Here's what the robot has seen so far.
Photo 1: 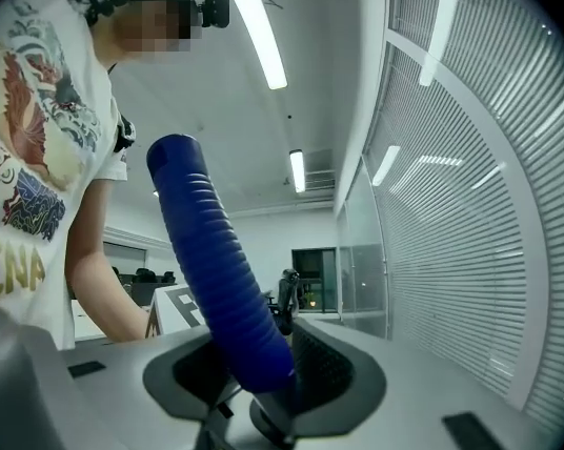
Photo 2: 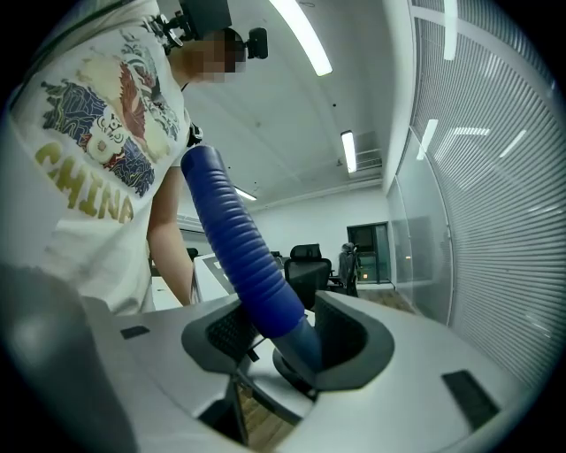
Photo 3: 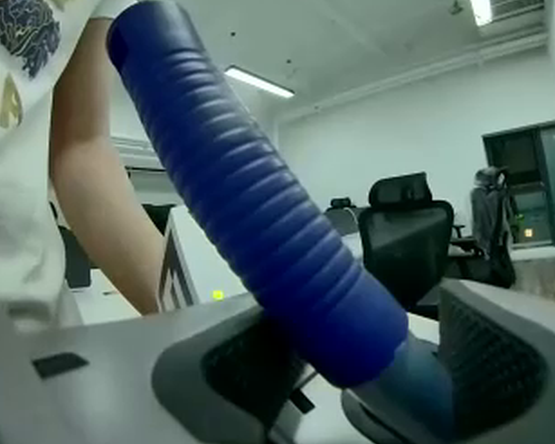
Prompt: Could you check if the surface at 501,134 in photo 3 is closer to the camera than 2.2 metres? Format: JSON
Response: {"result": false}

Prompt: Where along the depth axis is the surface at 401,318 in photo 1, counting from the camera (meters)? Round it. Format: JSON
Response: {"result_m": 1.1}

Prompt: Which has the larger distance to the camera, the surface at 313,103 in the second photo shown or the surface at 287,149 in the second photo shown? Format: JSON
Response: {"result": "surface at 287,149 in the second photo shown"}

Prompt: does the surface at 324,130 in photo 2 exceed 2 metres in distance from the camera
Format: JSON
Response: {"result": true}

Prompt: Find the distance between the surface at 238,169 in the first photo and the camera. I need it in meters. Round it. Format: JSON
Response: {"result_m": 4.1}

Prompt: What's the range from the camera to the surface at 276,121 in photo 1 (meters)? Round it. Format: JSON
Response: {"result_m": 2.9}

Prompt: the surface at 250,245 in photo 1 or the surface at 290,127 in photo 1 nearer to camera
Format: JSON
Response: {"result": "surface at 290,127 in photo 1"}

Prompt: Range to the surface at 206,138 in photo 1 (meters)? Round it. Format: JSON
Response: {"result_m": 3.0}

